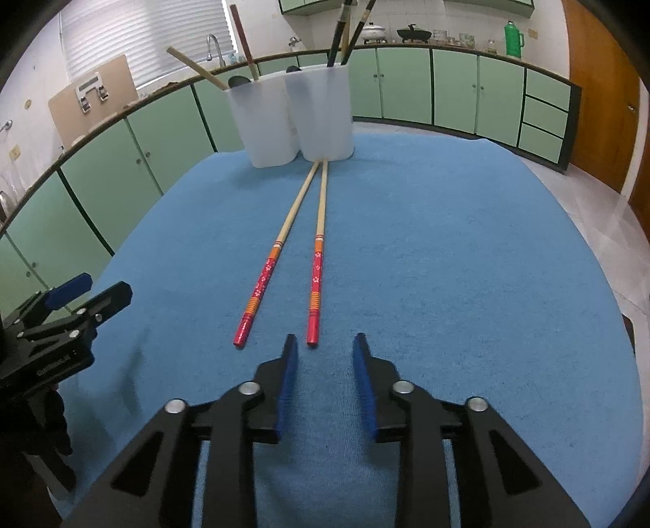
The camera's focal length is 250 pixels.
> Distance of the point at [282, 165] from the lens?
~306 mm
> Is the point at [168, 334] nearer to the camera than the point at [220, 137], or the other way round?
The point at [168, 334]
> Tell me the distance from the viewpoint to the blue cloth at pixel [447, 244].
~170 mm
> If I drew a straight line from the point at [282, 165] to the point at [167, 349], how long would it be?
~261 mm
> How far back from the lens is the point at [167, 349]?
~149 mm
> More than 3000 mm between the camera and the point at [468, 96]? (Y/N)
N
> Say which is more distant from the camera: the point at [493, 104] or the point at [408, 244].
The point at [493, 104]
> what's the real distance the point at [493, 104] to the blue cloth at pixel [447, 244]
~1998 mm
